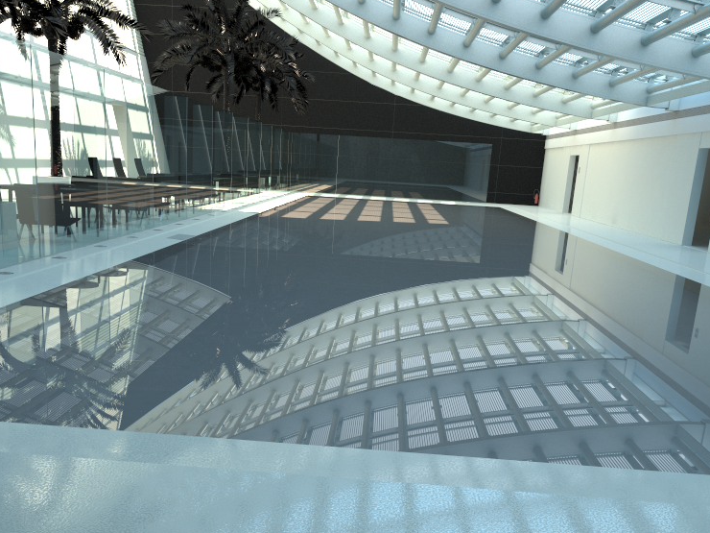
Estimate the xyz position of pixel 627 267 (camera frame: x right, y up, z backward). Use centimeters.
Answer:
(491, -4, -1544)

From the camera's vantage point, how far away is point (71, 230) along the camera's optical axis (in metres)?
12.5

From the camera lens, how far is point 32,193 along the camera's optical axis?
11.1 meters

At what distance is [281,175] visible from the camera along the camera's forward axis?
122 ft

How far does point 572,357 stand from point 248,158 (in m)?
22.2

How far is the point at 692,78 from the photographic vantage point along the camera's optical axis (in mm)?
19335

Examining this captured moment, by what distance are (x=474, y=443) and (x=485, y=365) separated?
2091 mm

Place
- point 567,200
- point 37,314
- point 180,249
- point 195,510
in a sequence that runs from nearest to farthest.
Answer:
point 195,510 → point 37,314 → point 180,249 → point 567,200

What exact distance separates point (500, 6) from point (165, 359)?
12.4 m

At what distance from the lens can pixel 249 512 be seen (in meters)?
3.47

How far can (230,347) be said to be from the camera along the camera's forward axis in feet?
22.6

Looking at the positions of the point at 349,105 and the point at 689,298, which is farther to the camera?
the point at 349,105

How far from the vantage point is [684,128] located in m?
22.0

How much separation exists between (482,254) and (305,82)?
27.1 meters

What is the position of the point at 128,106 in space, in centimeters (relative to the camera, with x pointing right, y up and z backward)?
(-394, 273, -1517)

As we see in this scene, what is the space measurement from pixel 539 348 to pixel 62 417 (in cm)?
445

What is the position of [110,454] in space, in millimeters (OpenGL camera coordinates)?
(-1240, -941, -4122)

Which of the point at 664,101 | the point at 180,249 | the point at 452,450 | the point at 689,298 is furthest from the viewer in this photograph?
the point at 664,101

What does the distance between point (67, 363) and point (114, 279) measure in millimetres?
4270

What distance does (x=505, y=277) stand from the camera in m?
12.9

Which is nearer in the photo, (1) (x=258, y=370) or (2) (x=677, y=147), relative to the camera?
(1) (x=258, y=370)

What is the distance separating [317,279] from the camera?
37.0 ft

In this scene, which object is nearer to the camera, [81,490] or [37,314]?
[81,490]
